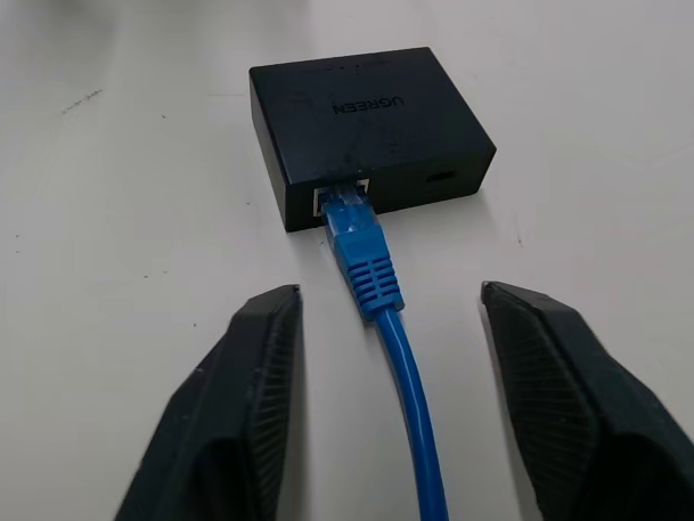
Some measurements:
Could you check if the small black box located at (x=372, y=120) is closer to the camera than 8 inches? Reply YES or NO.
YES
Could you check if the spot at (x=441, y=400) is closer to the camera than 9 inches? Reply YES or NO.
YES
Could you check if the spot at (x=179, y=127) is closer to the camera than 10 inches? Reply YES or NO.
YES
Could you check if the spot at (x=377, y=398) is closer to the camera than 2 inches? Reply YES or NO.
NO
